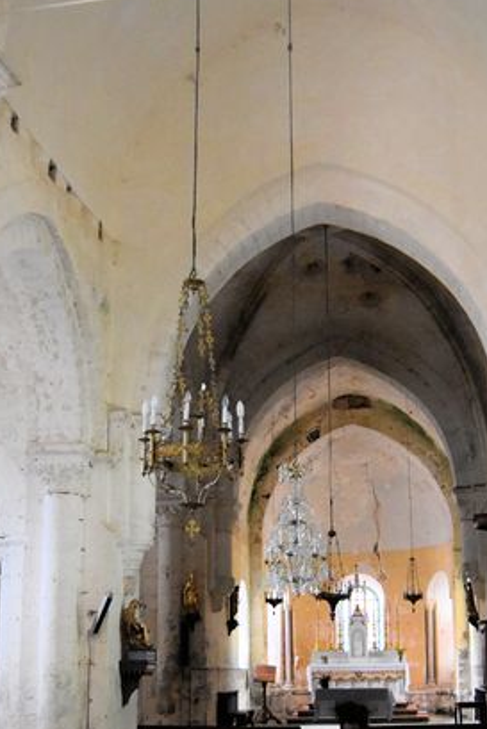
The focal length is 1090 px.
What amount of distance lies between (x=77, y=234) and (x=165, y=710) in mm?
10664

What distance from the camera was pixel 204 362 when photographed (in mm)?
19980

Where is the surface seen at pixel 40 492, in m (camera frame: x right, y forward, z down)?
(-2.39, 12.81, 1.52)

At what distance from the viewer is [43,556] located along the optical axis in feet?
41.2

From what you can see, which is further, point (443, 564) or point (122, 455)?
point (443, 564)

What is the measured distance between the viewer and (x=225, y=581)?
847 inches

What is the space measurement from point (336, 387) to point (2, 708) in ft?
51.1

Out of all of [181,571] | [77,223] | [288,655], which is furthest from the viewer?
[288,655]

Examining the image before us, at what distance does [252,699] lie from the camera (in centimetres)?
2553

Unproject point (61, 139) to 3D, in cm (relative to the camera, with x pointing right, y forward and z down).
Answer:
(-197, 1214, -243)

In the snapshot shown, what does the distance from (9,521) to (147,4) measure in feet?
21.1

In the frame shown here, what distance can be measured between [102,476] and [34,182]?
3.70 meters

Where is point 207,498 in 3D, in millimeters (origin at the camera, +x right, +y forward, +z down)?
(-722, 21859, 2705)

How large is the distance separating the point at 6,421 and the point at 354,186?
5.52 metres

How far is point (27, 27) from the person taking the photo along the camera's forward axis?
10.8 metres

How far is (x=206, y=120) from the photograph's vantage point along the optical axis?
1420 centimetres

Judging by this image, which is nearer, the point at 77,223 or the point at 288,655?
the point at 77,223

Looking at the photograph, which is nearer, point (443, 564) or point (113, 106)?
point (113, 106)

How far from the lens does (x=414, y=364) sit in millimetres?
23308

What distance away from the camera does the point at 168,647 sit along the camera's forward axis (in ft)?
65.1

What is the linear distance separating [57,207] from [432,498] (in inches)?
783

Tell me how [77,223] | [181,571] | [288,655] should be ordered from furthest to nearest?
[288,655]
[181,571]
[77,223]

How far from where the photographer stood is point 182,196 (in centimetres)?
1419
